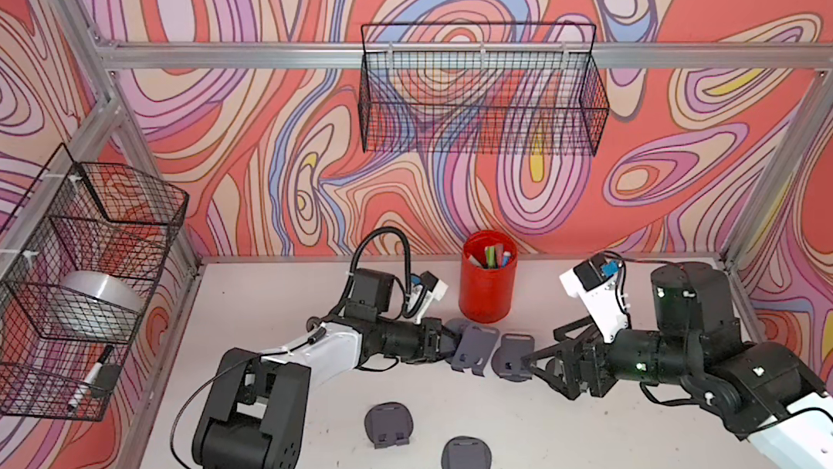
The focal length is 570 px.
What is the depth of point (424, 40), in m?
0.921
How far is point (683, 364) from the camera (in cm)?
56.8
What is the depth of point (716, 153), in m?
1.085
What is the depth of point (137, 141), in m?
1.009
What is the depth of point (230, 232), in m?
1.213
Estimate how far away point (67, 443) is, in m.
0.858
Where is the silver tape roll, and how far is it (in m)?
(102, 307), 0.710 m
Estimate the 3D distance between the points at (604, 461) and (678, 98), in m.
0.644
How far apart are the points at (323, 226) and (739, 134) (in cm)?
83.1
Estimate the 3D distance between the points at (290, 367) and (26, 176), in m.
0.503
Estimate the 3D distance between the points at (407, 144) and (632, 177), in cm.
44.7
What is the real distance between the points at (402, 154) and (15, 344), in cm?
68.2
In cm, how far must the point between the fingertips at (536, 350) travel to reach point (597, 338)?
10.4
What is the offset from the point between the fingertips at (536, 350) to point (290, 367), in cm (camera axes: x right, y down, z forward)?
-27.4, 0.9, -12.7
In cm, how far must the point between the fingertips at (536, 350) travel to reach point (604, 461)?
34.4
